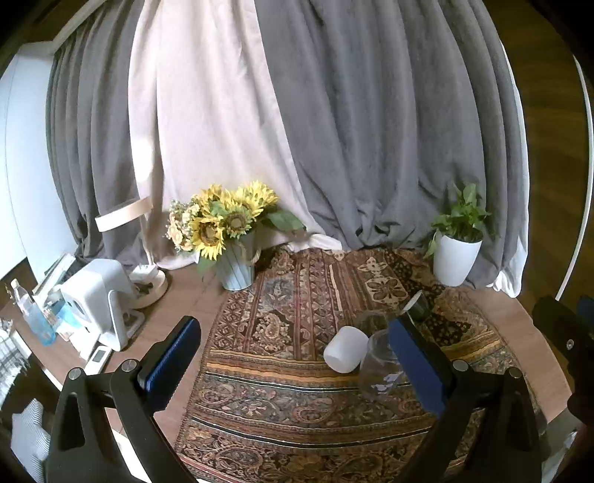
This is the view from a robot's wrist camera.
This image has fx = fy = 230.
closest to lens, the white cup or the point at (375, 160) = white cup
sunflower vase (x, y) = (236, 268)
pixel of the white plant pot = (455, 260)
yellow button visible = 0
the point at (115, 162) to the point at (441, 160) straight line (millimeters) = 1029
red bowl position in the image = red bowl not found
